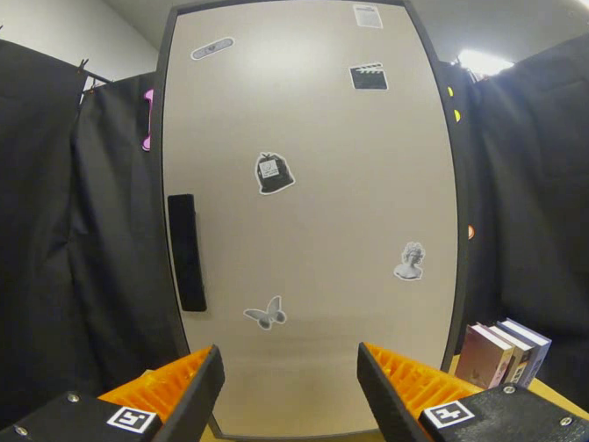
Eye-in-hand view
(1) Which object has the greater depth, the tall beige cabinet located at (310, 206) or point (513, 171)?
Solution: Point (513, 171).
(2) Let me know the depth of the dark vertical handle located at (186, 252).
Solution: 297 millimetres.
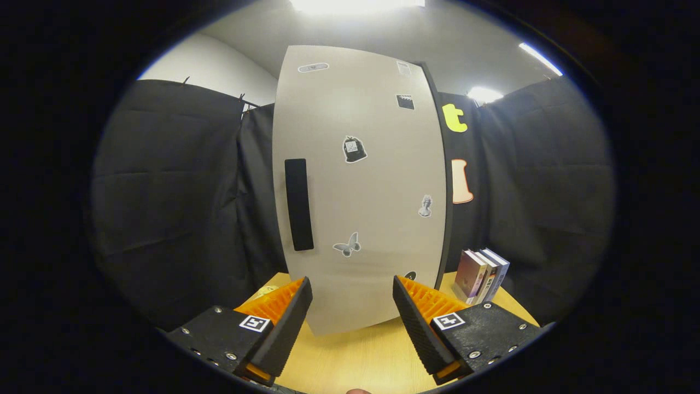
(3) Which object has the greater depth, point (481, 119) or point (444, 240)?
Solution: Point (481, 119).
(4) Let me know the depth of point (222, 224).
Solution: 807 millimetres.
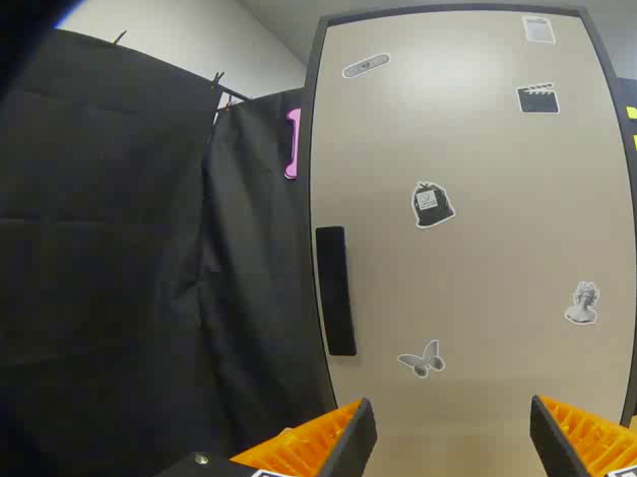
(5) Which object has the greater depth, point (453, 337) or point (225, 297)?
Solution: Point (225, 297).
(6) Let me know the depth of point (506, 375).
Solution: 269 millimetres.
